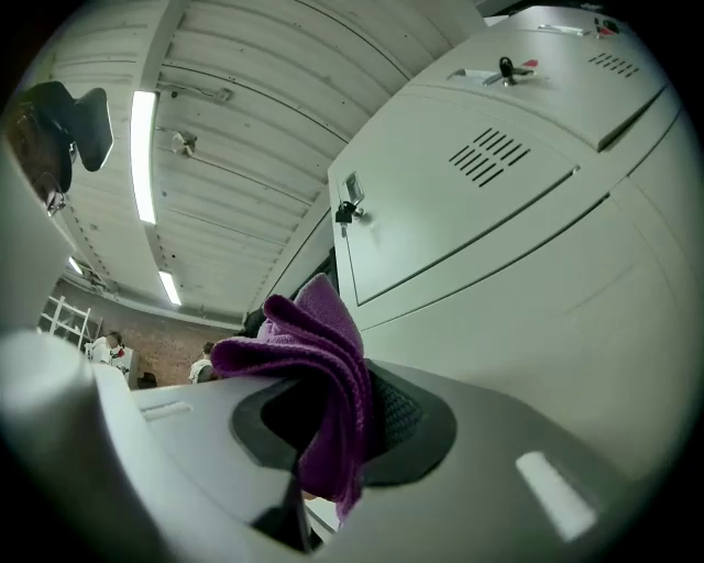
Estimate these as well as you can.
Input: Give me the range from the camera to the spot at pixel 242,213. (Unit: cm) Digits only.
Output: 157.1
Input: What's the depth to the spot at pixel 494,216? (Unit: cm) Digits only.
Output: 10.9
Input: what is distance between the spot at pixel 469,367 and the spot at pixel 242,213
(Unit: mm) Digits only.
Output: 2094
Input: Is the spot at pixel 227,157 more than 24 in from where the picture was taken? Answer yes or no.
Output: yes
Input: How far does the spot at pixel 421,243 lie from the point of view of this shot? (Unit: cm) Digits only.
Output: 16.0
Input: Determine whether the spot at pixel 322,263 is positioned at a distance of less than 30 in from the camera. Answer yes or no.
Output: no
